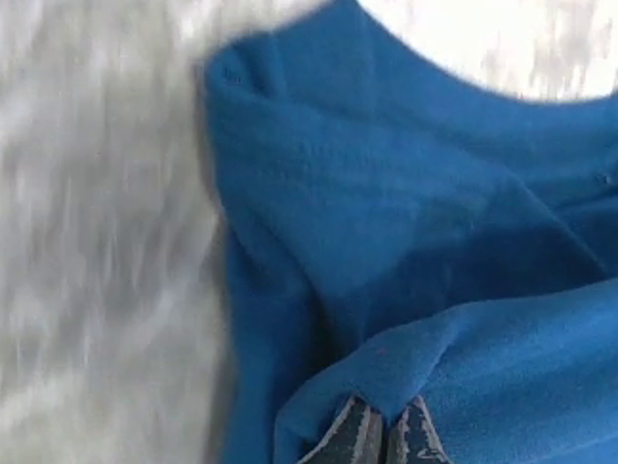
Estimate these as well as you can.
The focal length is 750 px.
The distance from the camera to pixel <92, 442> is eighteen centimetres.
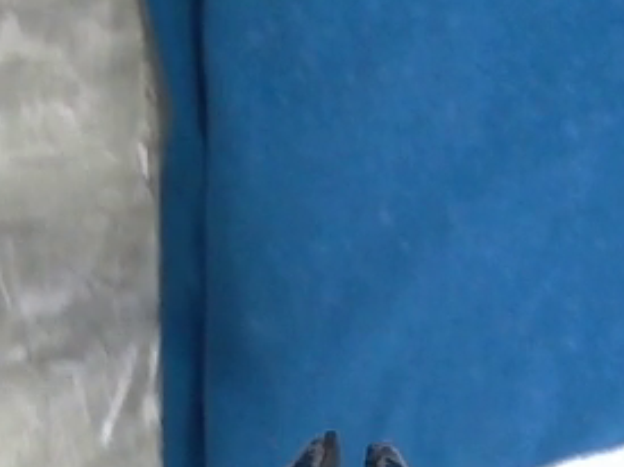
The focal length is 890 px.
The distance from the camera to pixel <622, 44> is twenty-five centimetres.
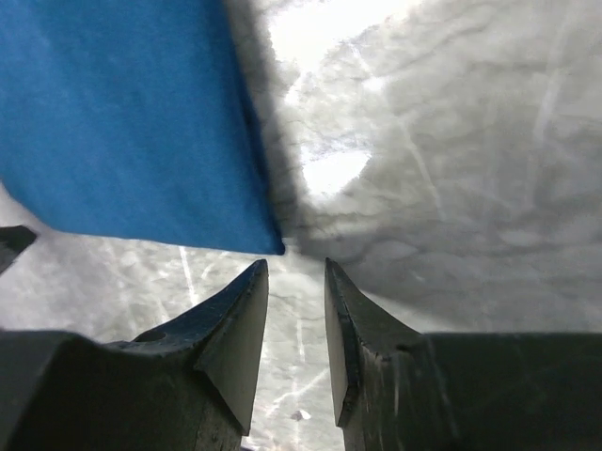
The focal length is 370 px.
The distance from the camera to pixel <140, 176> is sixteen centimetres.
